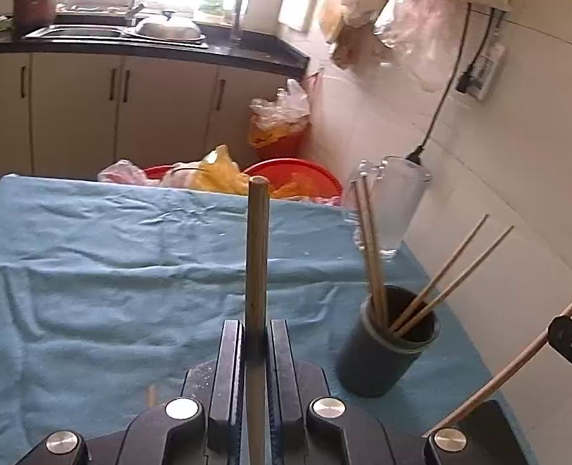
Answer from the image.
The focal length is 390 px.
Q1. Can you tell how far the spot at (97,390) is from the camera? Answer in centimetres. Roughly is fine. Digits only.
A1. 31

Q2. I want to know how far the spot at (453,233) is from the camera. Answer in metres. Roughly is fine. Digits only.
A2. 0.72

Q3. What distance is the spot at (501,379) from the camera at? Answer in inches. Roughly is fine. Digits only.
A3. 8

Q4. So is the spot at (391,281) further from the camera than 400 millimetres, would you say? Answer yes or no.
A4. yes

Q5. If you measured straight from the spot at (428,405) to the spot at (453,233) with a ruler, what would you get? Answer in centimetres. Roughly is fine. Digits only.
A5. 41

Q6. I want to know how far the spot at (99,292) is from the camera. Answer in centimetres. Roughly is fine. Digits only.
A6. 40

